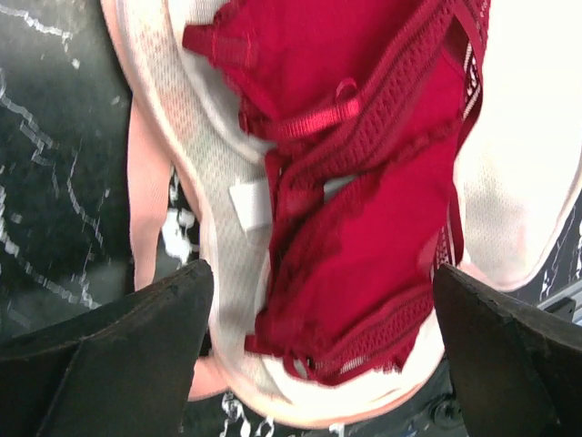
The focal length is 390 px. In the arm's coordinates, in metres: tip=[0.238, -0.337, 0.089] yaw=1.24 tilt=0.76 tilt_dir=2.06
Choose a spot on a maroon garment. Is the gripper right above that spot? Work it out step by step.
Maroon garment: at (352, 73)
Where the gripper would land: (290, 247)
Offset right in the image: about 0.030 m
Offset up in the image: about 0.070 m
Image right, in the arm's axes = (cos(yaw), sin(yaw)) = (cos(1.24), sin(1.24)) = (0.325, 0.946)
Image up, in the arm's axes = (-sin(yaw), cos(yaw)) = (-0.946, 0.325)
Move = offset right * image right + offset up * image up = 0.030 * (0.325, 0.946) + 0.070 * (-0.946, 0.325) = (-0.056, 0.051) m
Target = tip + move = (0.238, -0.337) + (-0.056, 0.051) = (0.182, -0.286) m
Length of the move = sqrt((-0.056)^2 + 0.051^2) = 0.076 m
Lined up (within 0.02 m)? 0.076 >= 0.02, so no
